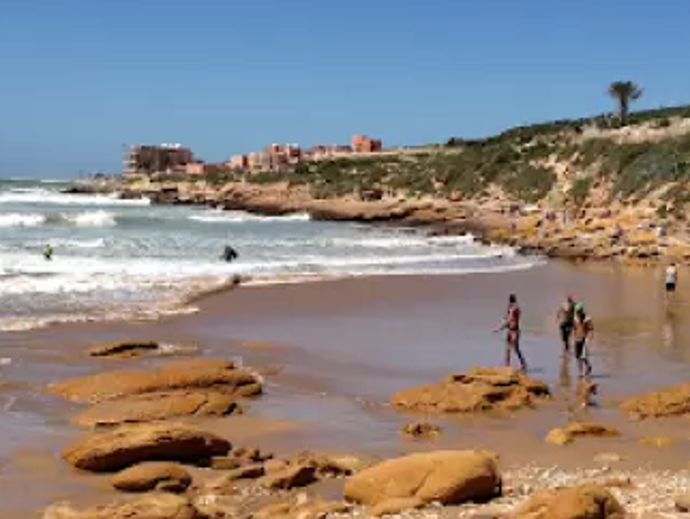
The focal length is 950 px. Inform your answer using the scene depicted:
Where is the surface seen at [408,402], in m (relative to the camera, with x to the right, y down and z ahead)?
(1.09, 2.46, 16.27)

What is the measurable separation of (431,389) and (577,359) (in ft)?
14.0

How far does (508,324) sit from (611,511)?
9.49 m

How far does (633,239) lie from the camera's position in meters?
46.9

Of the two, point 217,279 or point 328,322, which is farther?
point 217,279

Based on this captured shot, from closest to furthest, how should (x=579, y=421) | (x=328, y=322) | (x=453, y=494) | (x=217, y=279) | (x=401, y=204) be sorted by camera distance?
(x=453, y=494)
(x=579, y=421)
(x=328, y=322)
(x=217, y=279)
(x=401, y=204)

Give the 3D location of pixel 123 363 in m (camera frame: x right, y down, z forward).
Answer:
(-4.60, 2.17, 19.62)

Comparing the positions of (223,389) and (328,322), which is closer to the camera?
(223,389)

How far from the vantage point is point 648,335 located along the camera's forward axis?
2349cm

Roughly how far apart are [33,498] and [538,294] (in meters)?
23.0

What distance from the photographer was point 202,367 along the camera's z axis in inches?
687

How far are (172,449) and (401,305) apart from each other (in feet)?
56.0

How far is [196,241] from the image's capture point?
5409 centimetres

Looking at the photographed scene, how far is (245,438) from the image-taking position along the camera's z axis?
14371 mm

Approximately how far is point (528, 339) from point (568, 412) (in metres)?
7.20

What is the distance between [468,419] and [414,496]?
442cm

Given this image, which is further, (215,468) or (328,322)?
(328,322)

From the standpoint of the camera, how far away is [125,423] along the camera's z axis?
14690 mm

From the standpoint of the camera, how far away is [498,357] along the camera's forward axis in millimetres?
20901

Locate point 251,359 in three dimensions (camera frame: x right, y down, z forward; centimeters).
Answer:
(-202, 217, 2048)

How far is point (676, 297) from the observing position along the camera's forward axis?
1216 inches

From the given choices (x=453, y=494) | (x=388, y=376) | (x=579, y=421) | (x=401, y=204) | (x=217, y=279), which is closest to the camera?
(x=453, y=494)

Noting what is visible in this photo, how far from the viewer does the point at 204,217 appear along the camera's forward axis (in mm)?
79866
